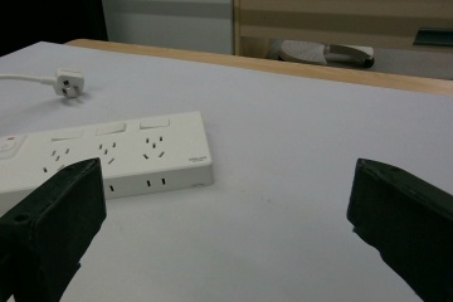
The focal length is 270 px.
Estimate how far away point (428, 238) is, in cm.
6.6
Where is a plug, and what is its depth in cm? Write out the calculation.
Pixel: (68, 84)
Edge pixels: (67, 96), (71, 71)
Apparent span = sqrt((71 - 67)^2 + (96 - 71)^2) = 25 px
Physical span ≈ 3.4 cm
Distance = focal length * physical span / apparent span = 270 * 3.4 / 25 = 36.7 cm
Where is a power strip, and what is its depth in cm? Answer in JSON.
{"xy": [151, 152], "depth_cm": 24.0}
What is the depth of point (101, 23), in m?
1.44
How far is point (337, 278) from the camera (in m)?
0.17
